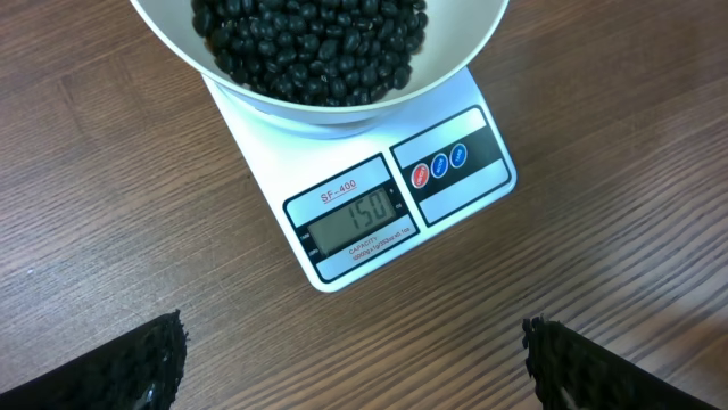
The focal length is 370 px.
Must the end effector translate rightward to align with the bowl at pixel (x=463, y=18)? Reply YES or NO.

YES

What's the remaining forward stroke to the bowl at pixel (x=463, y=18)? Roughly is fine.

To be level with the bowl at pixel (x=463, y=18), the gripper must still advance 5 in.

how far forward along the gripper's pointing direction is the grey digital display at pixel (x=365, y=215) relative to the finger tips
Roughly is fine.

Moving straight along its axis, the tool tip reaches the level of the grey digital display at pixel (x=365, y=215) after 5 in.

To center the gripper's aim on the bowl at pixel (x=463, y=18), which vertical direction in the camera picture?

In my own camera frame, to point at the bowl at pixel (x=463, y=18) I have to go up.

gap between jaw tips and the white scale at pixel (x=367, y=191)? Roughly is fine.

Distance from the fingertips to the white scale at pixel (x=367, y=191): 5 in.

